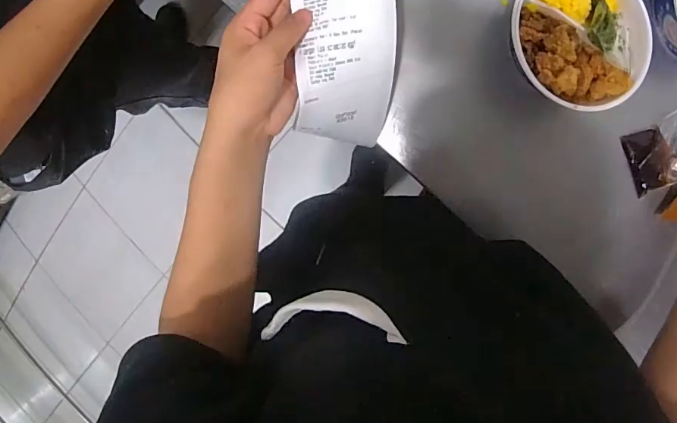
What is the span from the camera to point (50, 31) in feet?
0.95

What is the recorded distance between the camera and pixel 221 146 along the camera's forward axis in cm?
30.6

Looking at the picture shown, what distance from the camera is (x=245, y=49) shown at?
29.5cm

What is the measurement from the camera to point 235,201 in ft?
1.06

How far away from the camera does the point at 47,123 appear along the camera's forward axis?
0.43 meters

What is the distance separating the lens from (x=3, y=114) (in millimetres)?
285

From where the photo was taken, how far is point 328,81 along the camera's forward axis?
0.33 meters

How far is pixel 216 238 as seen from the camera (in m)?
0.33

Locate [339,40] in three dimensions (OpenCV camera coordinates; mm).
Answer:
(0, -120, 315)

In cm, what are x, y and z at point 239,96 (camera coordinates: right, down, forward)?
(-6.5, -7.3, 29.2)

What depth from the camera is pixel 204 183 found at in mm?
316

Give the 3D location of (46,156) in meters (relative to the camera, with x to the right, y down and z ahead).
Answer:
(-0.329, -0.050, 0.449)
